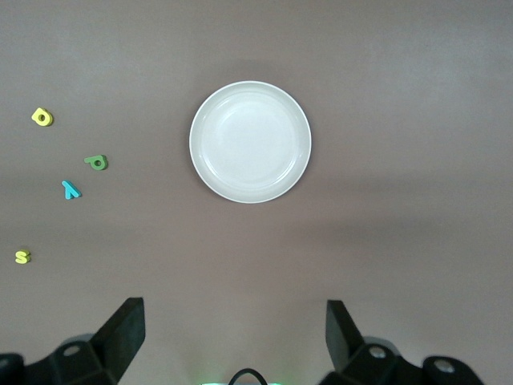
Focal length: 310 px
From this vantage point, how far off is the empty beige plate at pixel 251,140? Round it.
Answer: I'd say 0.52 m.
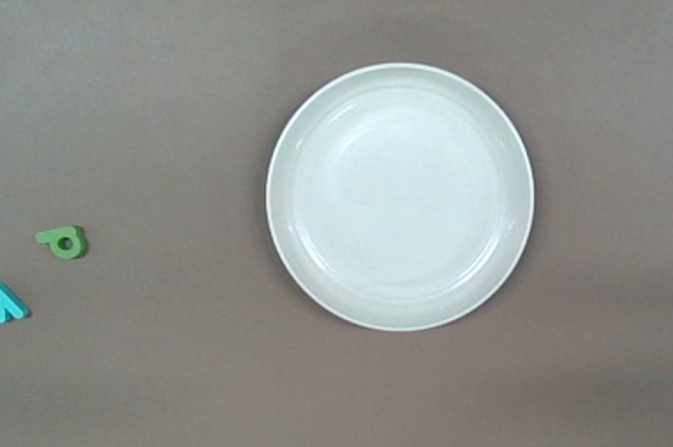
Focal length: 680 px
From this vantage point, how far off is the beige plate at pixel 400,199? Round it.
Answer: I'd say 0.53 m.
